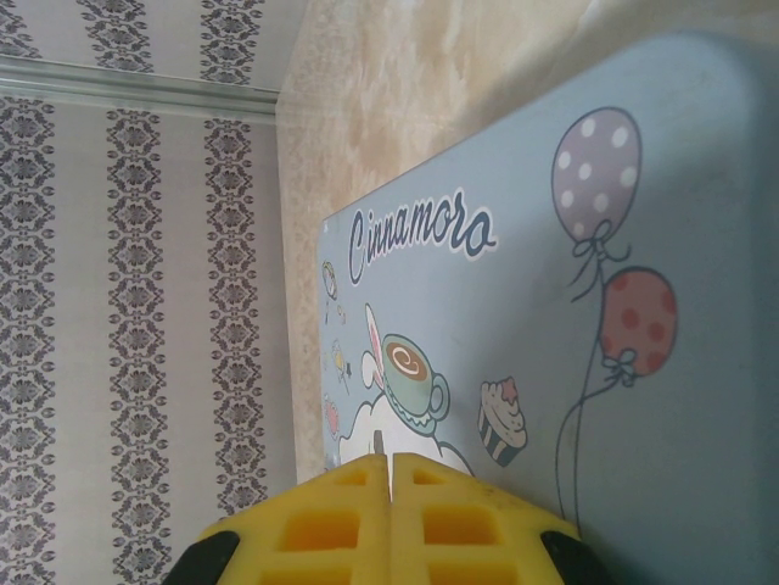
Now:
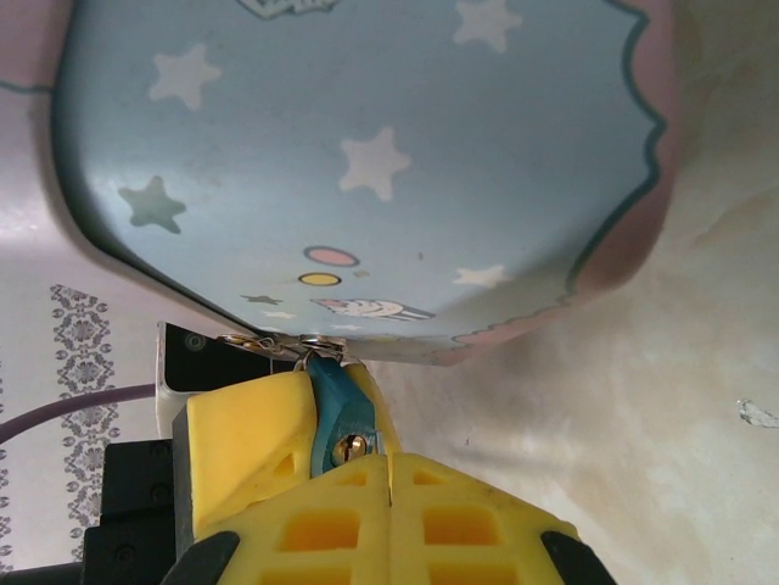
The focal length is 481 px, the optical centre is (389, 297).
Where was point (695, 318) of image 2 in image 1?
out of view
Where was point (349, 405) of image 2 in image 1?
moved
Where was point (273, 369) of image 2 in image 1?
out of view
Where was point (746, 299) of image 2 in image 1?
out of view
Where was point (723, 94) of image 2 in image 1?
out of view
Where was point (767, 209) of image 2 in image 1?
out of view
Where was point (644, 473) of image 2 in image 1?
out of view
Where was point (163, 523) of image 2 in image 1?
out of view
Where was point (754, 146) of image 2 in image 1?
out of view
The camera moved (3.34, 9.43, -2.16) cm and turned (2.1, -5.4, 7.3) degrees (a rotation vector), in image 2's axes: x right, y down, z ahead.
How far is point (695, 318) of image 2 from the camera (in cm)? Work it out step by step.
In image 1: out of view, so can't triangulate
Estimated depth ≈ 12.6 cm
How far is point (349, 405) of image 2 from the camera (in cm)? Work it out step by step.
In image 1: it moved, so can't triangulate
Estimated depth ≈ 10.3 cm
